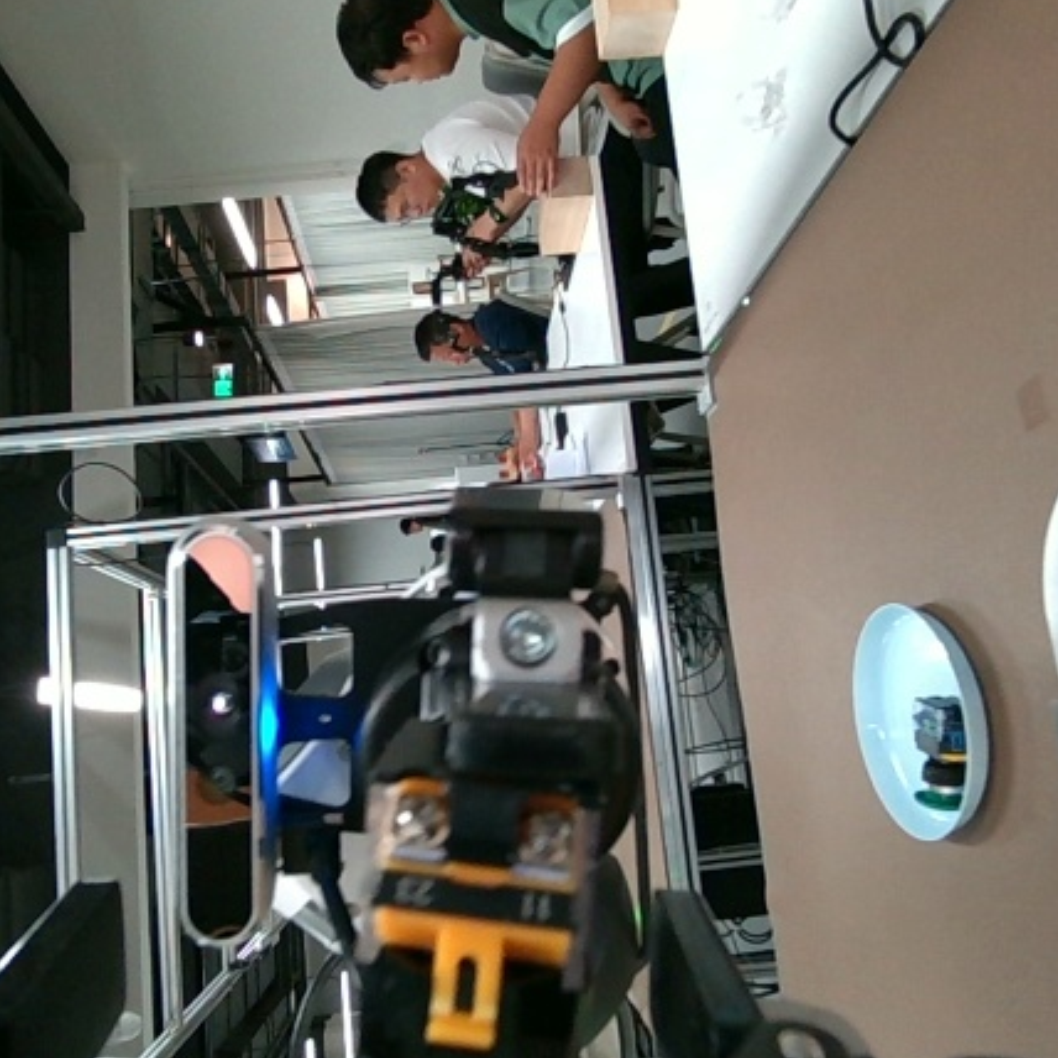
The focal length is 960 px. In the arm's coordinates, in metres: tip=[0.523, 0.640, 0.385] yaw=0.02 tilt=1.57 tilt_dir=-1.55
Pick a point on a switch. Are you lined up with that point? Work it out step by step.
Switch: pixel (488, 920)
Where the gripper would land, going straight down: (574, 898)
Offset right in the image ≈ -0.001 m
Offset up in the image ≈ 0.008 m, after correcting for the viewing angle (in raw pixels, the point is below the landing spot)
Image right, in the arm's axes = (cos(yaw), sin(yaw)) = (cos(0.02), sin(0.02)) = (1.000, 0.020)
Image up, in the arm's axes = (-sin(yaw), cos(yaw)) = (-0.020, 1.000)
Move = offset right × image right + offset up × image up = -0.001 × (1.000, 0.020) + 0.008 × (-0.020, 1.000) = (-0.001, 0.008) m
New position = tip + move = (0.523, 0.640) + (-0.001, 0.008) = (0.522, 0.648) m
Length of the move = √((-0.001)² + 0.008²) = 0.008 m
Lined up (within 0.02 m)? 0.008 < 0.02, so yes
